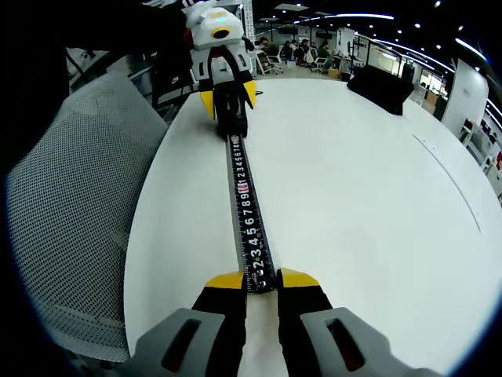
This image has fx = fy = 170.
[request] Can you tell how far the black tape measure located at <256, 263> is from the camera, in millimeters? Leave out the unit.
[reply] 120
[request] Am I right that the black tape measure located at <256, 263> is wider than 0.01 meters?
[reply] yes
